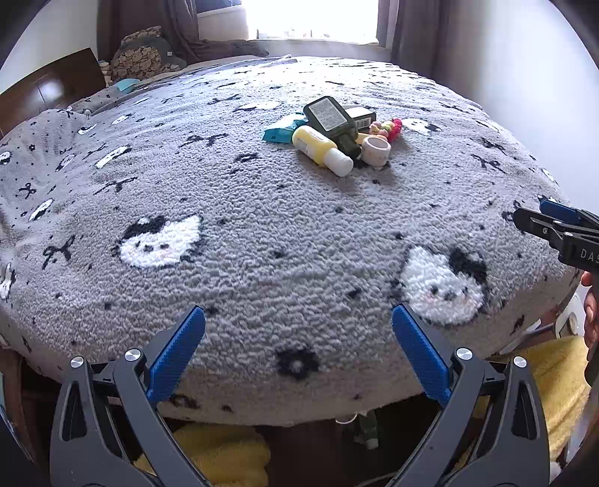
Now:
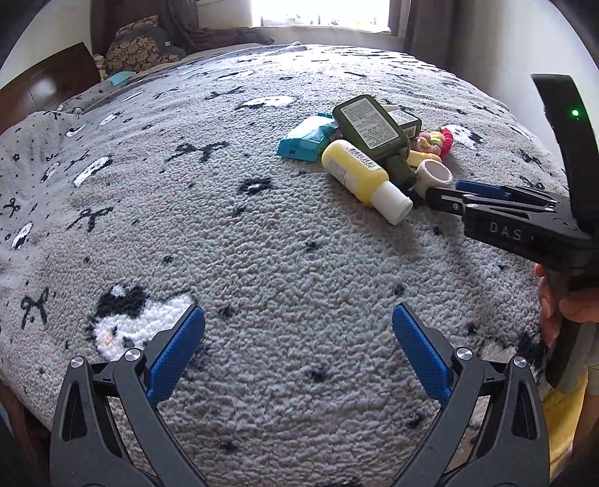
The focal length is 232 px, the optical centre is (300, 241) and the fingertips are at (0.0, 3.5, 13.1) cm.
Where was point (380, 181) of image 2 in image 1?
[329, 148]
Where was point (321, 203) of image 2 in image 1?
[290, 165]
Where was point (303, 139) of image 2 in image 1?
[281, 128]
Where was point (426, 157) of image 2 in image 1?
[372, 136]
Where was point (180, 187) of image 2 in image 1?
[192, 160]
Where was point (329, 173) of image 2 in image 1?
[298, 149]
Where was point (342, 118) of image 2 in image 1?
[309, 113]
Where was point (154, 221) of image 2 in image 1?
[173, 180]
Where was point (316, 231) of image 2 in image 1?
[284, 179]
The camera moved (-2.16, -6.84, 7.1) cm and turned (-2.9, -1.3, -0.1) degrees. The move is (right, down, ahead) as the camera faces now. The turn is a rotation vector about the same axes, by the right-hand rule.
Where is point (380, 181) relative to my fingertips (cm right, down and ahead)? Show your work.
In image 1: (329, 148)
Lens distortion: too large to triangulate
Depth by eye ≈ 15.6 cm
Right of the camera ≈ 5.8 cm
Down from the camera ≈ -4.3 cm
From the fingertips = (right, down, depth) - fingertips = (5.8, -4.3, 15.6) - (0.0, 3.5, 13.1) = (5.8, -7.8, 2.5) cm
Between the fingers? no
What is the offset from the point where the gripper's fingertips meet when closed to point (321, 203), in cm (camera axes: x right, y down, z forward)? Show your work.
In image 1: (290, 165)
Lens distortion: too large to triangulate
Depth by eye ≈ 17.3 cm
Right of the camera = (x - centre x) · depth / focal length = (321 - 300) · 17.3 / 232 = 1.6 cm
Down from the camera = (y - centre y) · depth / focal length = (203 - 241) · 17.3 / 232 = -2.8 cm
From the fingertips = (right, down, depth) - fingertips = (1.6, -2.8, 17.3) - (0.0, 3.5, 13.1) = (1.6, -6.3, 4.2) cm
Between the fingers? no
